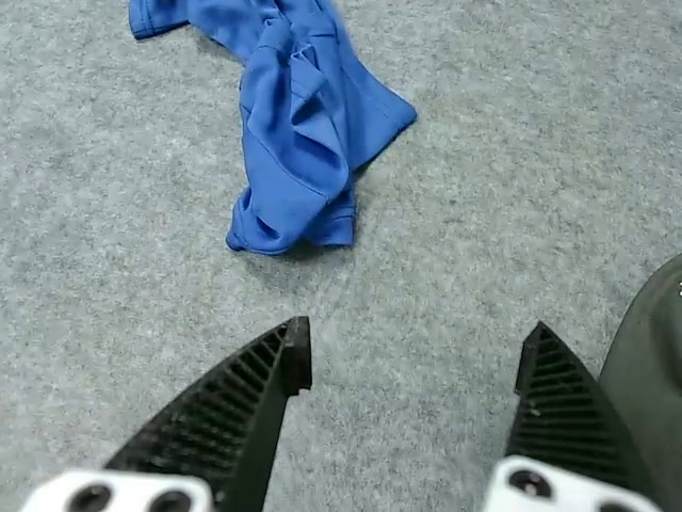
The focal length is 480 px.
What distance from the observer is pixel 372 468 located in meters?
0.255

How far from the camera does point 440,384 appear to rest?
10.46 inches

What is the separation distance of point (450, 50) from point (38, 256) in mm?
320

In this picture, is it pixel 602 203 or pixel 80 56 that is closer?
pixel 602 203

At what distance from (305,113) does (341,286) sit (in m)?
0.111

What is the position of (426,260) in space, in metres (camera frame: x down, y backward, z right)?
(0.006, -0.292, 0.060)

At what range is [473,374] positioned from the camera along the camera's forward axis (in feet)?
0.873

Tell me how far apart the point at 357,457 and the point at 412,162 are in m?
0.182

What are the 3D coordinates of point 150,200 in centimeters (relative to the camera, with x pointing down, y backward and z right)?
(-3.5, -33.3, -12.1)

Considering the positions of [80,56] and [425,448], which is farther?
[80,56]

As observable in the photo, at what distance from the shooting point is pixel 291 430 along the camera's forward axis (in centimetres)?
26.7

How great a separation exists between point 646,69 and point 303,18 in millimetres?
237

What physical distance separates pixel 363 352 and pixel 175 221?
15.3 centimetres

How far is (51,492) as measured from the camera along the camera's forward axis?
0.072 meters

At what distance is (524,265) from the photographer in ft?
0.941

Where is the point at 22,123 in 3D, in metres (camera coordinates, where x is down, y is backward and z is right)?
(-0.099, -0.376, -0.235)

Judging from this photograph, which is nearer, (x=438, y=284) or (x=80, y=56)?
(x=438, y=284)

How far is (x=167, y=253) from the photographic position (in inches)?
12.42

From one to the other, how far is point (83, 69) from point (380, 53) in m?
0.234

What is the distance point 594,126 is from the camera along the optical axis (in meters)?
0.315

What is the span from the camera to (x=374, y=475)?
254 millimetres
